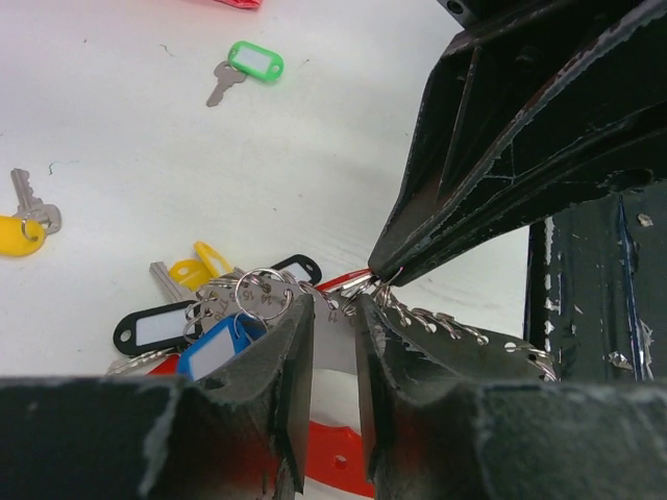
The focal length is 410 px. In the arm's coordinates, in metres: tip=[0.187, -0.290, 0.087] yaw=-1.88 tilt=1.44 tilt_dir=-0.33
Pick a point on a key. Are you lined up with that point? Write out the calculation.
Key: pixel (47, 214)
Going straight down, the gripper lands at: (331, 305)
Gap right in the picture ≈ -0.152 m
Gap up in the picture ≈ 0.075 m
Picture right, in the arm's axes = (cos(yaw), sin(yaw)) = (cos(-1.88), sin(-1.88)) = (-0.304, -0.953)
Picture up, in the arm's axes = (-sin(yaw), cos(yaw)) = (0.953, -0.304)
Move = gap right * picture right + gap up * picture up = -0.152 * (-0.304, -0.953) + 0.075 * (0.953, -0.304) = (0.118, 0.122) m
Goal = tip + move = (0.187, -0.290) + (0.118, 0.122) = (0.305, -0.168) m
Length of the move = sqrt(0.118^2 + 0.122^2) = 0.170 m
Lined up (within 0.02 m)? 0.170 >= 0.02, so no
